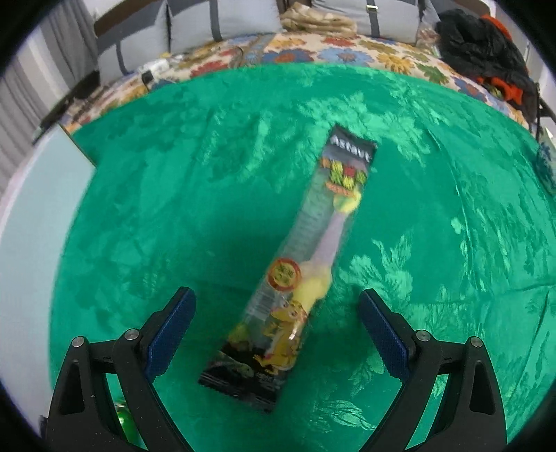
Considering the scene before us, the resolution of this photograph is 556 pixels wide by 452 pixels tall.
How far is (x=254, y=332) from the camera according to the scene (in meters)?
0.106

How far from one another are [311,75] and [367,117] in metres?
0.127

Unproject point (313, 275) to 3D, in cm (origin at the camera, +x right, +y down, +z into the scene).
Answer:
(2.2, 2.6, 12.0)

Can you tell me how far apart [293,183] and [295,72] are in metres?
0.222

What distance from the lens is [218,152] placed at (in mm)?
195

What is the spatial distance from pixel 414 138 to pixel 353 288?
0.172 metres

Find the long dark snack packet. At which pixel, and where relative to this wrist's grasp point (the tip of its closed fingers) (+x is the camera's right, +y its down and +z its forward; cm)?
(302,271), offset (1.4, -1.3, -1.0)

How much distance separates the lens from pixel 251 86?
0.250 m

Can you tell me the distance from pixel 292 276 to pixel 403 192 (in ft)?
0.380

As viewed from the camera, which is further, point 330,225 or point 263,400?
point 330,225

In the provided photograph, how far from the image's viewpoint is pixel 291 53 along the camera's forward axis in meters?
0.501

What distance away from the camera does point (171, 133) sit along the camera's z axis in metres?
0.227

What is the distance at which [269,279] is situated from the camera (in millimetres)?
116

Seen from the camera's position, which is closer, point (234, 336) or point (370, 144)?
point (234, 336)

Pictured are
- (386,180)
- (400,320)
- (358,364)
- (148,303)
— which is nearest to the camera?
(400,320)

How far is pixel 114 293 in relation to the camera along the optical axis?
0.470 feet

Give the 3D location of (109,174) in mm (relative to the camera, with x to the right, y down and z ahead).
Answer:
(-224, -76, 218)

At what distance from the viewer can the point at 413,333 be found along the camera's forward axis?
0.227 ft
